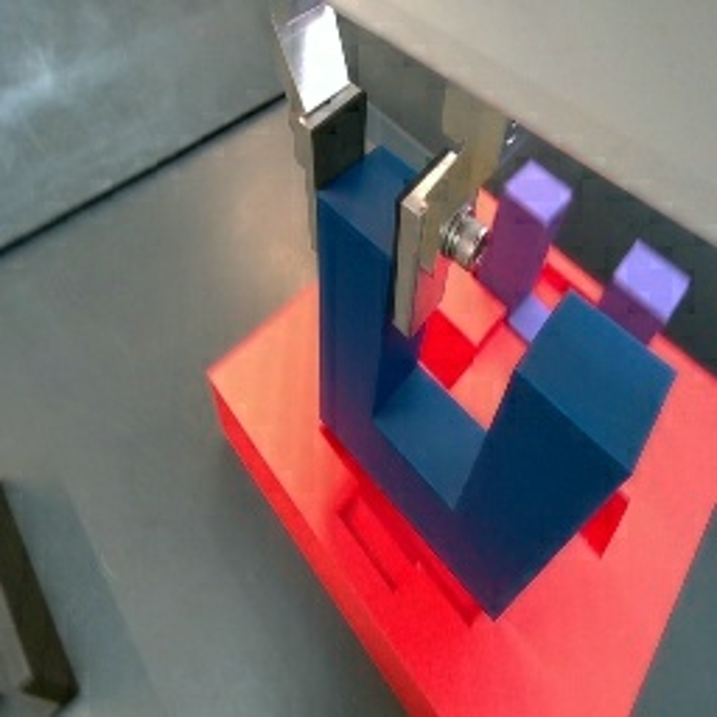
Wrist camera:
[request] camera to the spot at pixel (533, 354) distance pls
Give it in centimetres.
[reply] Roughly 11 centimetres.
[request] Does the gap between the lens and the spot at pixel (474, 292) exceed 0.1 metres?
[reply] Yes.
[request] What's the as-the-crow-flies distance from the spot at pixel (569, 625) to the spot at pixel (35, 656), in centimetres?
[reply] Roughly 24 centimetres.
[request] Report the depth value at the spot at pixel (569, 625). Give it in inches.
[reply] Roughly 8 inches.
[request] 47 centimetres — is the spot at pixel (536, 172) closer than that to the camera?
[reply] Yes.
